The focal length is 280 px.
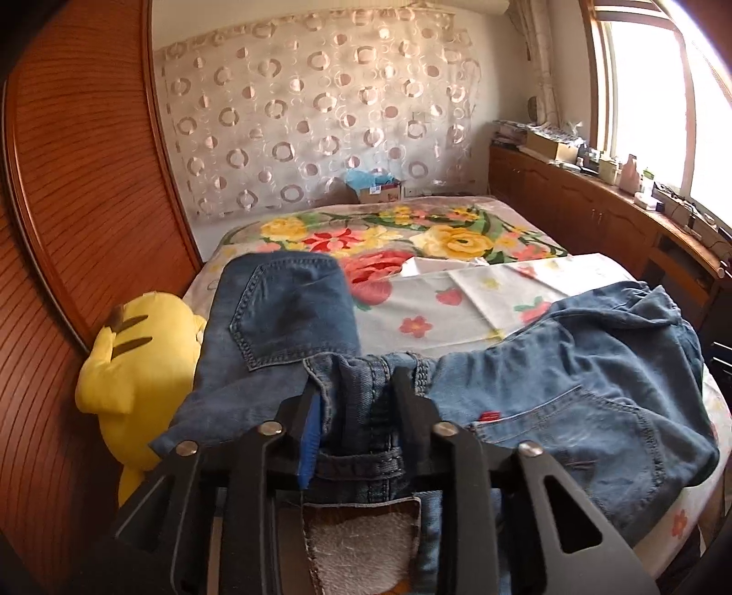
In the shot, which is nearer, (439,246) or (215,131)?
(439,246)

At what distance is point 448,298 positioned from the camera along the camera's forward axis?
328 millimetres

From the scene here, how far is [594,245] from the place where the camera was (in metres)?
1.099

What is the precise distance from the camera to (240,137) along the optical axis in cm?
146.8

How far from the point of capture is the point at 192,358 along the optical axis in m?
0.441

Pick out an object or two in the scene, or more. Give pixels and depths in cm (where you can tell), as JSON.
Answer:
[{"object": "yellow plush toy", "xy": [137, 361], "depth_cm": 35.1}, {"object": "wooden louvred door", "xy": [77, 182]}, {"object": "jeans", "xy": [571, 380], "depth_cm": 19.2}, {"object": "bed", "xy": [457, 315], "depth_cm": 30.3}, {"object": "patterned curtain", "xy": [320, 114], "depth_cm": 148.6}]

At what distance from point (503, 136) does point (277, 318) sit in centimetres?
218.6

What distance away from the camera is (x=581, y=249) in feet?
3.958

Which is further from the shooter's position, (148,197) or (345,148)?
(345,148)

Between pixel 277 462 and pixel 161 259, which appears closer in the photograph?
pixel 277 462

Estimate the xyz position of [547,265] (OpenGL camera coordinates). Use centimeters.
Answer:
(29.7, 6.7, -37.1)

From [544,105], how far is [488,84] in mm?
442

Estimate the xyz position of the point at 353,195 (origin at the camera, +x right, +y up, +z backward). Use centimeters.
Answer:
(-3.6, 73.3, -174.8)

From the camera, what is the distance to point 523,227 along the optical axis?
106.0cm

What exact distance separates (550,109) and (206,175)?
2.445m

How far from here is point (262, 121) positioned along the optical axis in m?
1.435

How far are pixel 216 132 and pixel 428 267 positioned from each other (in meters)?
1.663

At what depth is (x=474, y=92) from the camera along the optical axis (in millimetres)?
1462
